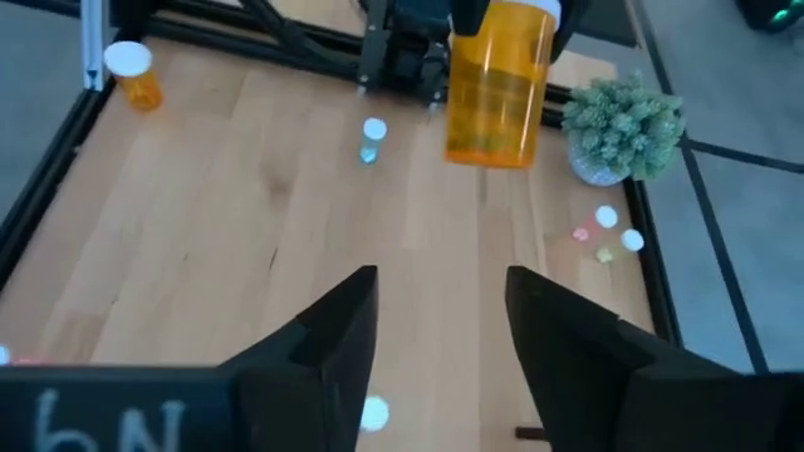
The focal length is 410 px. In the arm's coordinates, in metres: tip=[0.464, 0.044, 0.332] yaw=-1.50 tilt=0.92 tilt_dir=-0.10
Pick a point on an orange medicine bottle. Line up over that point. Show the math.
Orange medicine bottle: pixel (500, 58)
Going straight down, the gripper lands at: (338, 419)
Offset right in the picture ≈ 0.029 m
Offset up in the picture ≈ 0.101 m
Picture right, in the arm's axes = (cos(yaw), sin(yaw)) = (cos(-1.50), sin(-1.50)) = (0.071, -0.997)
Picture up, in the arm's axes = (-sin(yaw), cos(yaw)) = (0.997, 0.071)
Move = offset right × picture right + offset up × picture up = 0.029 × (0.071, -0.997) + 0.101 × (0.997, 0.071) = (0.103, -0.022) m
Target = tip + move = (0.464, 0.044) + (0.103, -0.022) = (0.567, 0.022) m
Length of the move = √(0.103² + (-0.022)²) = 0.105 m
Lined up before the move (within 0.02 m)? 0.105 ≥ 0.02, so no
